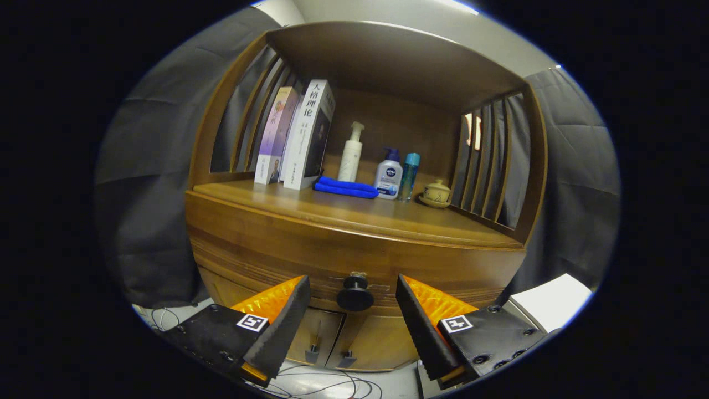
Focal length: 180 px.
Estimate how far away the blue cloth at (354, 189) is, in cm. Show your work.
True span ~ 13.2 cm
Edge pixels: (315, 182), (377, 193)
Span in pixels = sqrt((377 - 315)**2 + (193 - 182)**2) = 63 px
Depth = focal length * true span / span in pixels = 180 * 13.2 / 63 = 37.7 cm
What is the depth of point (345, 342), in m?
0.21
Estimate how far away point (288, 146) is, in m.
0.33
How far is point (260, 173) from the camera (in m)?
0.31
